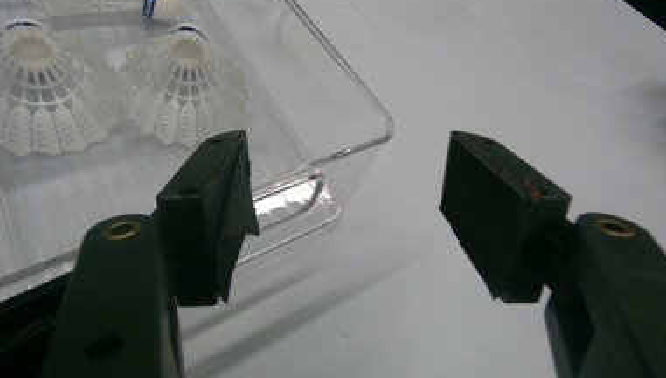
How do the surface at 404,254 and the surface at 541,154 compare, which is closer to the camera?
the surface at 404,254
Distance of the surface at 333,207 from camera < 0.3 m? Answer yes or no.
yes
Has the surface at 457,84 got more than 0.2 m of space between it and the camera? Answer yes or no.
yes
